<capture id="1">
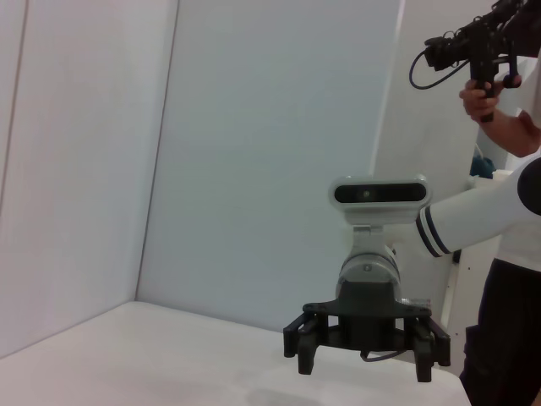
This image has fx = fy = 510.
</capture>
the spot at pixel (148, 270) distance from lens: 36.9 inches
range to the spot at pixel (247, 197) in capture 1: 35.1 inches
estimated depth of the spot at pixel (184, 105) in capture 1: 34.9 inches
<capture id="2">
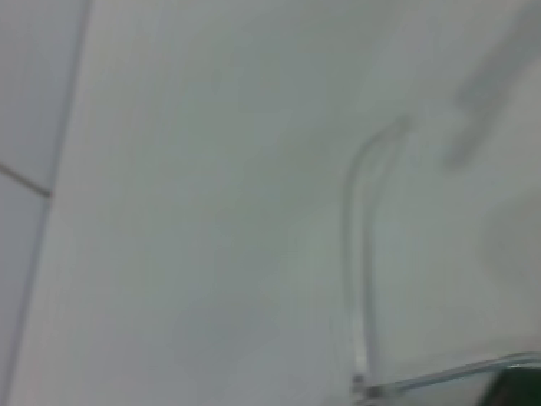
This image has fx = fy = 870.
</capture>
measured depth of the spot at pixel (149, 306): 16.4 inches
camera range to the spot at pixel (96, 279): 17.7 inches
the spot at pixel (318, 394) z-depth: 13.3 inches
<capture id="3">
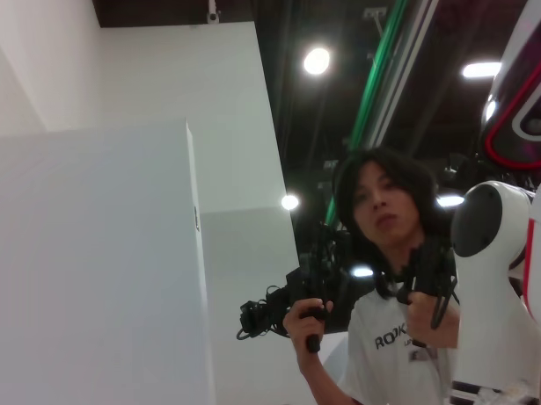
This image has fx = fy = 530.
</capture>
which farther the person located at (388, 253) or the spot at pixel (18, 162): the person located at (388, 253)
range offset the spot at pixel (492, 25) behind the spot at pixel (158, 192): 99.9 inches
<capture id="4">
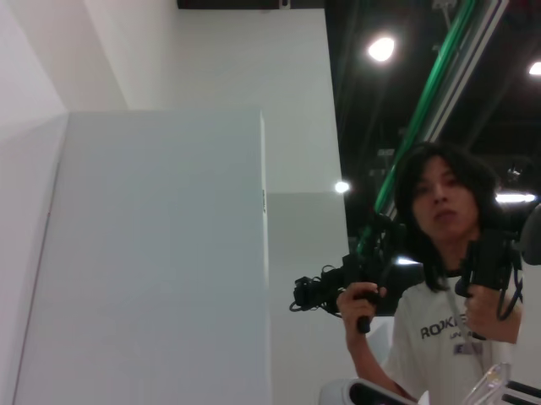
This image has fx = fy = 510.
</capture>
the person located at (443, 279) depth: 43.6 inches
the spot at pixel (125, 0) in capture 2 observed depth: 21.7 inches
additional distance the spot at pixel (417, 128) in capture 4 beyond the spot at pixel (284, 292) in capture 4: 65.5 inches
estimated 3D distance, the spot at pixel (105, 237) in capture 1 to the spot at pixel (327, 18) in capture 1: 19.3 inches
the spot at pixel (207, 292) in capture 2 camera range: 15.7 inches
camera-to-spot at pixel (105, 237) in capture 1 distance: 31.6 inches
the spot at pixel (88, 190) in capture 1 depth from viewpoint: 28.8 inches
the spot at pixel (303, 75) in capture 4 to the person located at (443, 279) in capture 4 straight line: 53.3 inches
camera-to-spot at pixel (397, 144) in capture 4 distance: 177.0 inches
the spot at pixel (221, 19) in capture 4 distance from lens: 93.2 inches
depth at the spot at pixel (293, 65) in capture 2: 17.0 inches
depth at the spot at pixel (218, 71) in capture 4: 87.5 inches
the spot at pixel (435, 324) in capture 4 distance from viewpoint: 42.9 inches
